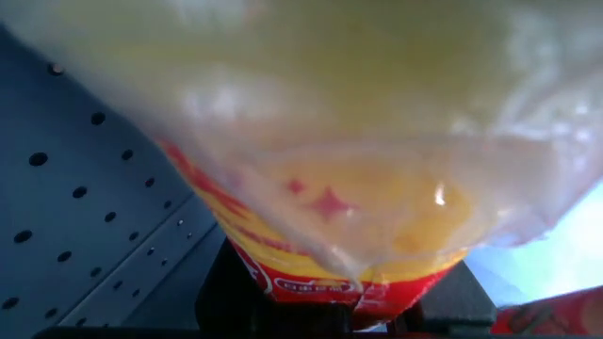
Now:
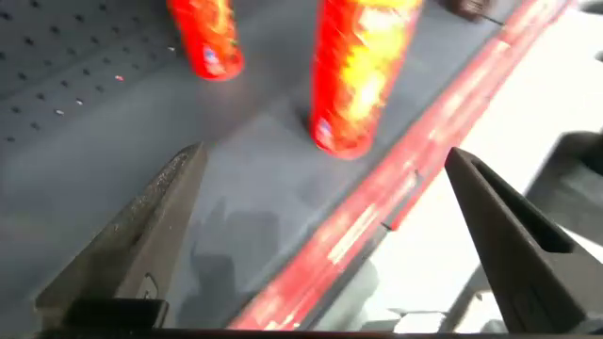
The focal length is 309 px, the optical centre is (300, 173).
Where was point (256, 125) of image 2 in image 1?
out of view
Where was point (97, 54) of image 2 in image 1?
[110, 287]
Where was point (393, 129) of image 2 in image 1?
out of view
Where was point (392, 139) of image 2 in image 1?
out of view
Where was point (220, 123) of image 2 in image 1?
out of view
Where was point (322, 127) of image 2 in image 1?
out of view
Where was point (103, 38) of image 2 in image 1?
[119, 260]
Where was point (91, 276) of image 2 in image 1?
on the gripper
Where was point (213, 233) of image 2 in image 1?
out of view
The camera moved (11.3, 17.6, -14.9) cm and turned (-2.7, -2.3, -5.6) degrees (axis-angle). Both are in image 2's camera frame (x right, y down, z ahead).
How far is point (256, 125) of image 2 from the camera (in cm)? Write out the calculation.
Match in image 1: out of view, so can't triangulate
Depth by eye ~ 34.7 cm
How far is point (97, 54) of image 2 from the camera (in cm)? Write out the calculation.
Match in image 1: (110, 287)
Lens distortion: small
Without the rotation = (110, 287) rotated by (2.7, 2.3, 5.6) degrees = (120, 251)
Disparity in y = 251 - 54 = 197 px
Pixels from centre = 251 - 173 = 78 px
Depth = (focal length * move down - pixels from centre * move ahead) / disparity = (309 * 17.6 - 78 * (-14.9)) / 197 = (5438.4 - (-1162.2)) / 197 = 6600.6 / 197 = 33.5 cm
